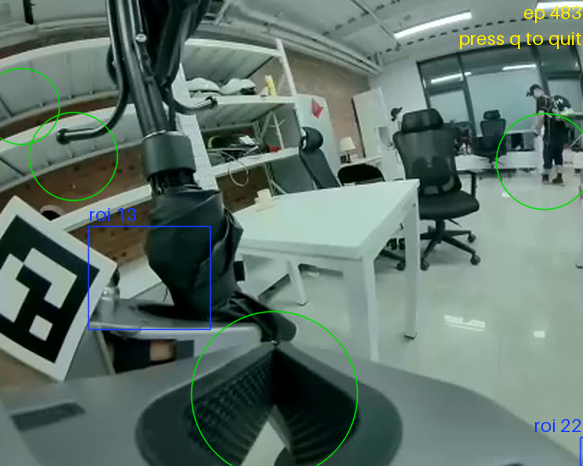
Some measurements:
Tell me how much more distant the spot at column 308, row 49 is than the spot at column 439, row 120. 3.5 feet
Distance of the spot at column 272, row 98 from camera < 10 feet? yes
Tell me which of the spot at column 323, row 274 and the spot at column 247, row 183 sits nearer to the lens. the spot at column 323, row 274
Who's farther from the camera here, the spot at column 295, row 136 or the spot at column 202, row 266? the spot at column 295, row 136
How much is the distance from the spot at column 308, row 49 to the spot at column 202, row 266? 11.6 feet
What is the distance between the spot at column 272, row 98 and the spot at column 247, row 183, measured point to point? 2.8 feet
